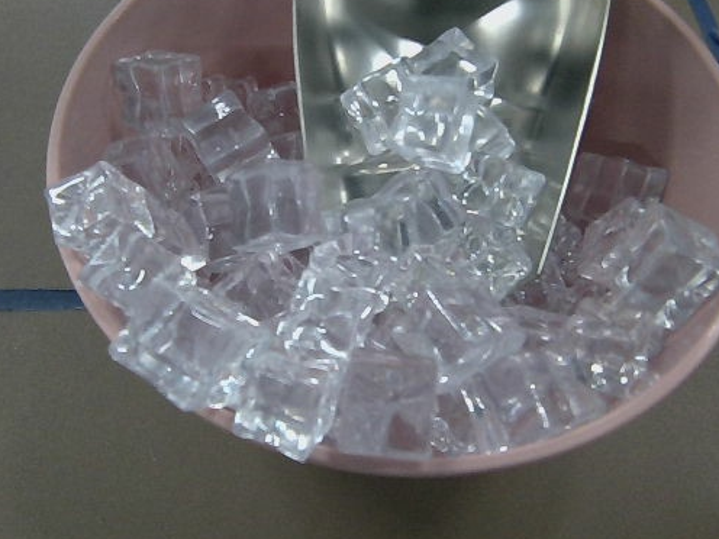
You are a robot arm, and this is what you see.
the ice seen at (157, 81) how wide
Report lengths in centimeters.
roughly 2.7cm

